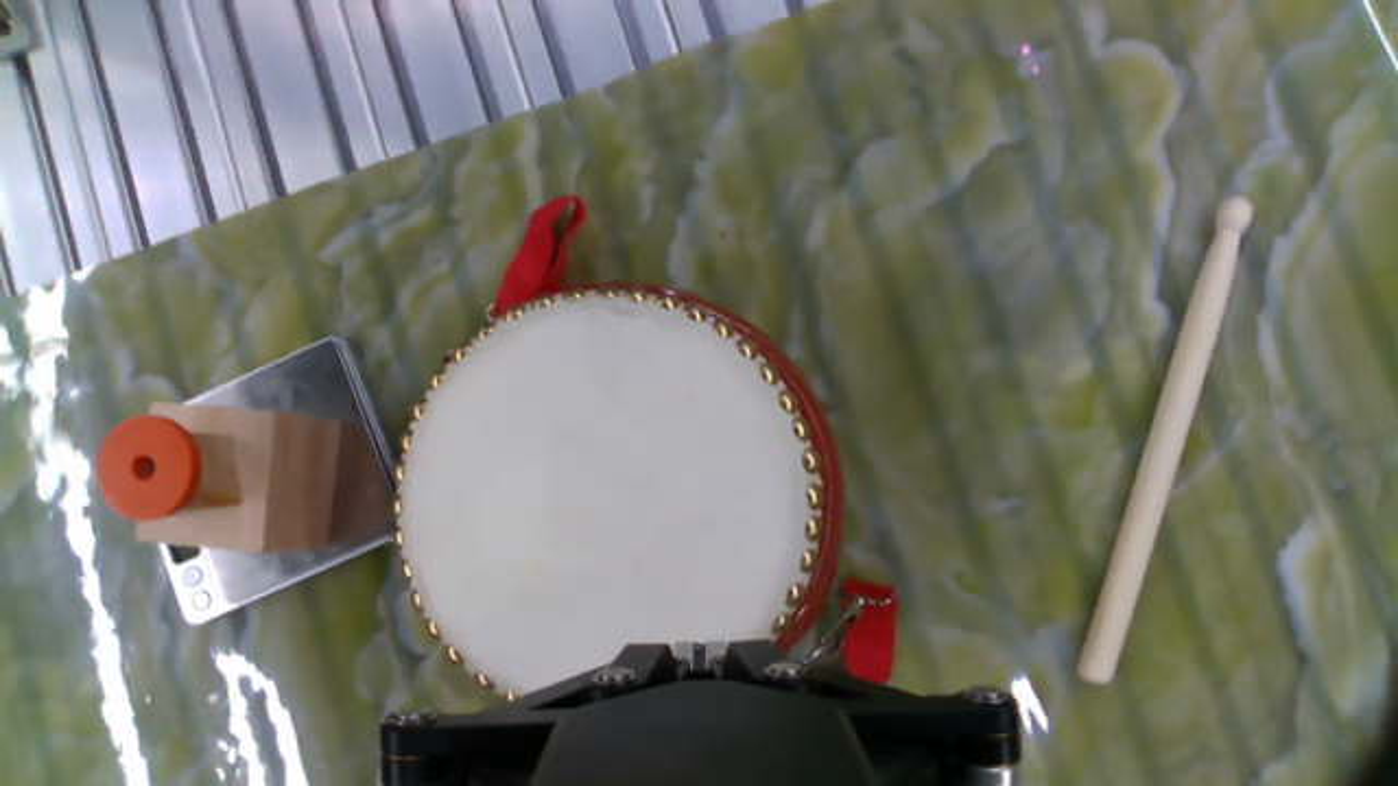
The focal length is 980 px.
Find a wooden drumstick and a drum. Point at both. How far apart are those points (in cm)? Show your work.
Wooden drumstick: pixel (1165, 437), depth ≈ 44.2 cm
Drum: pixel (601, 485), depth ≈ 36.8 cm
Difference across the image ≈ 24.4 cm
Depth difference = 44.2 - 36.8 = 7.4 cm
Total distance = √(difference across the image² + depth difference²) = √(24.4² + 7.4²) = 25.5 cm
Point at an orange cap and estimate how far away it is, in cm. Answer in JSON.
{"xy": [149, 468], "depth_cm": 39.8}
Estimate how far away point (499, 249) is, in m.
0.50
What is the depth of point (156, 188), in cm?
52.1
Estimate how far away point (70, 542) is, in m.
0.52
